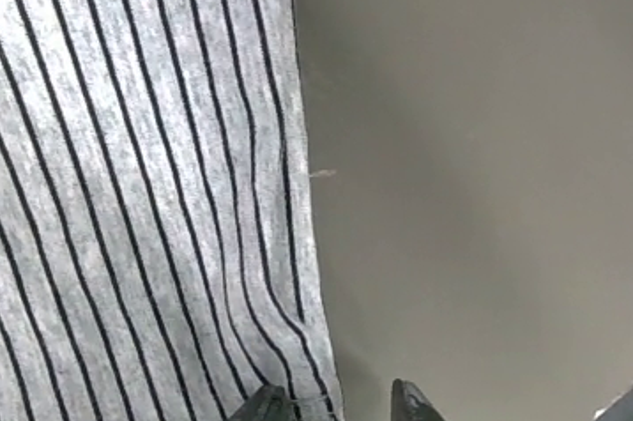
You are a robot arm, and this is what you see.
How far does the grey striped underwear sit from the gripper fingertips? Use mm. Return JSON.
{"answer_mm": 68}
